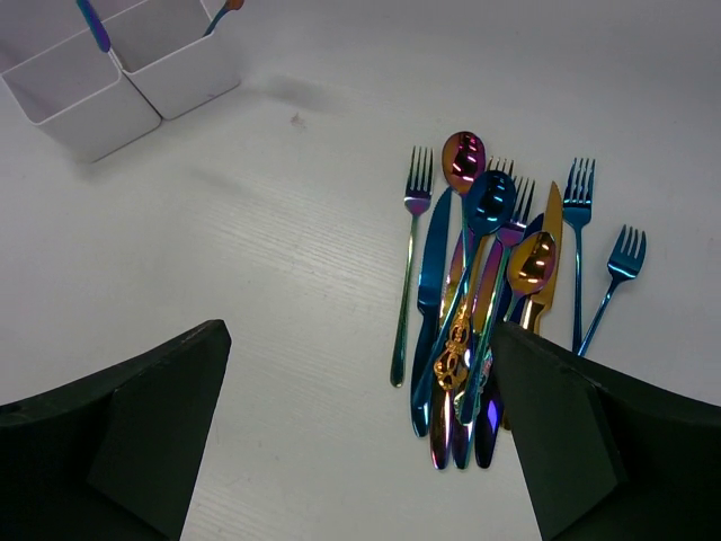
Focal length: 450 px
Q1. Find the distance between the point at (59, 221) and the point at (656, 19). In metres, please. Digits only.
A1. 0.625

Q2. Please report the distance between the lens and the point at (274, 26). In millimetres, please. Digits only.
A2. 487

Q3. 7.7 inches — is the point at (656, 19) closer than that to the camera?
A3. no

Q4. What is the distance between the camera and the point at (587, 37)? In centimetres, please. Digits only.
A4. 43.5

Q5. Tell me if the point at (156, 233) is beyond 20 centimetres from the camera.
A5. yes

